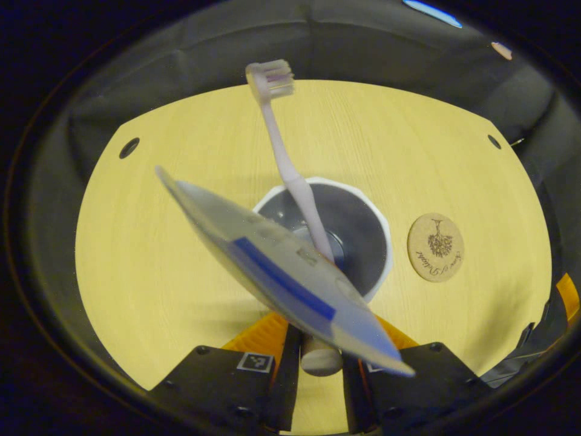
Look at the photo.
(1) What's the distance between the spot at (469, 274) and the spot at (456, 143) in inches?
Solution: 11.4 inches
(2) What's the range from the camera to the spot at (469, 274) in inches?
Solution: 7.4 inches
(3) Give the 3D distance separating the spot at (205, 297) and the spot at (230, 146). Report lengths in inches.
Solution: 9.3 inches
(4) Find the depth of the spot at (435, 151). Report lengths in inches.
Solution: 9.8 inches
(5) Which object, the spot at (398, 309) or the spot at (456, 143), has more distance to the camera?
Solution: the spot at (456, 143)
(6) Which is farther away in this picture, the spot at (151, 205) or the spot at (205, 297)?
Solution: the spot at (151, 205)
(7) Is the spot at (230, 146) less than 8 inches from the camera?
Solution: no
